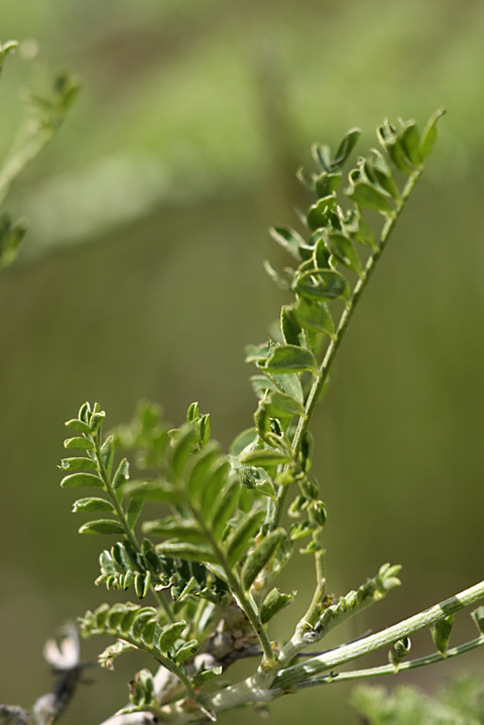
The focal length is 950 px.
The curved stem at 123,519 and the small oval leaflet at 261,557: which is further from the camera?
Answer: The curved stem
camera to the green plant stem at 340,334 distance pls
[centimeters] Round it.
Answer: About 12 centimeters
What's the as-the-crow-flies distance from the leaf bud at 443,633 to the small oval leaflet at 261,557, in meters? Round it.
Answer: About 0.03 meters
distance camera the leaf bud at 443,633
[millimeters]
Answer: About 121 millimeters
